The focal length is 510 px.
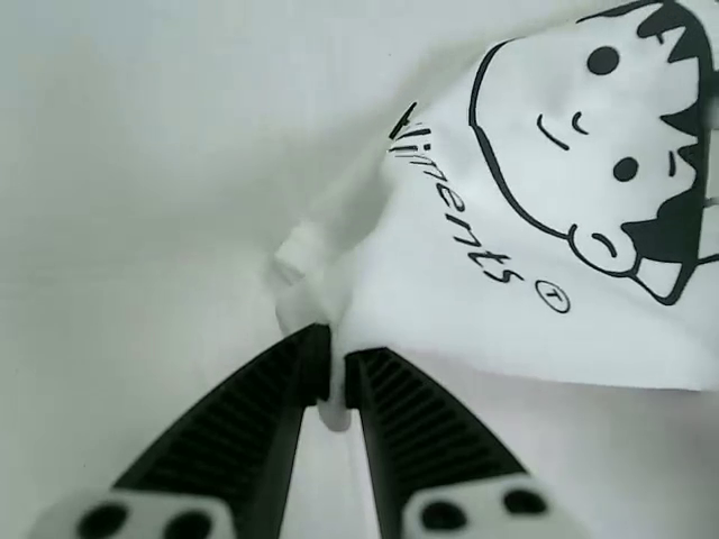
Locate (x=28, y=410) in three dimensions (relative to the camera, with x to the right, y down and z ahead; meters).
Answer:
(-0.183, 0.079, 0.281)

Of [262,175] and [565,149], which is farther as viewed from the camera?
[262,175]

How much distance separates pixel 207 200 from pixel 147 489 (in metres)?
0.19

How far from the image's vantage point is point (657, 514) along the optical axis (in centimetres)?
22.3

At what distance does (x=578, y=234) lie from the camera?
0.20 m

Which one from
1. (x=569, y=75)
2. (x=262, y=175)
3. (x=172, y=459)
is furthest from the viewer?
(x=262, y=175)

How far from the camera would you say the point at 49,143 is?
0.27 m

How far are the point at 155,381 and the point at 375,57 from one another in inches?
7.68

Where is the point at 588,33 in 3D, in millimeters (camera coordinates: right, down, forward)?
(90, -92, 200)

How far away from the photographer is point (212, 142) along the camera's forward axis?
25.1 centimetres

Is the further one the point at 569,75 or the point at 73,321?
the point at 73,321

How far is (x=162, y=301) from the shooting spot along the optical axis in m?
0.26

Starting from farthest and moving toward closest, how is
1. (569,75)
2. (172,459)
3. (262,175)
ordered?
(262,175) > (569,75) > (172,459)

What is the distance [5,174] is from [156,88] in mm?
101

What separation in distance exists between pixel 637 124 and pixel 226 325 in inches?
7.99

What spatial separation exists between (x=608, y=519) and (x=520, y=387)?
6.9cm

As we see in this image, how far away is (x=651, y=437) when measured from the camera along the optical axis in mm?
221

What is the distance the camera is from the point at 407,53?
231mm

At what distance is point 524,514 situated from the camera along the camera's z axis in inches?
2.94

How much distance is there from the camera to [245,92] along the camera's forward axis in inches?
9.71

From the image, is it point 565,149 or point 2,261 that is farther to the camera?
point 2,261

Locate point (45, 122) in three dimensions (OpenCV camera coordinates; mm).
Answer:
(-166, -76, 268)

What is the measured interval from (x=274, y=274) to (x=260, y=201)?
3.6 centimetres
